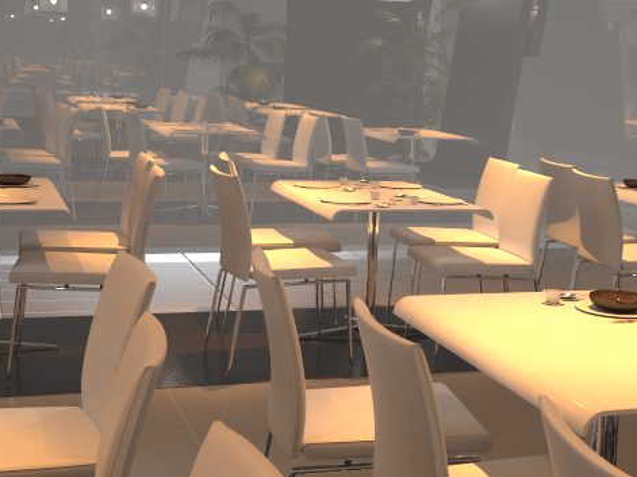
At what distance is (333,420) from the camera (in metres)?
3.19

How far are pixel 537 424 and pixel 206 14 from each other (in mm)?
4169

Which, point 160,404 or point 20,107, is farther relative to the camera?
point 20,107

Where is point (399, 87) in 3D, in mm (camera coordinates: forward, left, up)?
(8336, -567, 1062)

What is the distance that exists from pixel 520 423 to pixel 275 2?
414 cm

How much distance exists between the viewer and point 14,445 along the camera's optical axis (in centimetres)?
295

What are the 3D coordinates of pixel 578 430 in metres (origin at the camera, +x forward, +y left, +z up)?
(2.43, -0.53, -0.39)

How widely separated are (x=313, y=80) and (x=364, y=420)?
5.21 metres

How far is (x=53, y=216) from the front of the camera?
7839 millimetres

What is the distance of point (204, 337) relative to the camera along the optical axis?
6008 millimetres

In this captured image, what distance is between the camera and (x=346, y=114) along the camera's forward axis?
27.1ft

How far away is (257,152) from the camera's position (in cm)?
813

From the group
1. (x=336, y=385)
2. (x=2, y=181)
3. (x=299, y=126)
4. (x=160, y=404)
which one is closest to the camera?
(x=160, y=404)

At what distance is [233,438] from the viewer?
5.77 feet

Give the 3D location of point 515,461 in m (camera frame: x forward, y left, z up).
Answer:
(2.87, -0.47, -0.53)

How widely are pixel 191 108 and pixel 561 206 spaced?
266 centimetres

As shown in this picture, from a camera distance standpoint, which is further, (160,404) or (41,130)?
(41,130)

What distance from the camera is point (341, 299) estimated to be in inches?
276

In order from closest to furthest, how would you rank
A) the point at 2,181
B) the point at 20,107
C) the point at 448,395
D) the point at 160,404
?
the point at 448,395 < the point at 160,404 < the point at 2,181 < the point at 20,107

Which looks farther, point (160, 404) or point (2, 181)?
point (2, 181)

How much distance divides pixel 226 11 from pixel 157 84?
66 cm

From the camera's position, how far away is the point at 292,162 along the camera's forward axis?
26.9 ft

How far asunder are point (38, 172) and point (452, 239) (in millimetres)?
2913
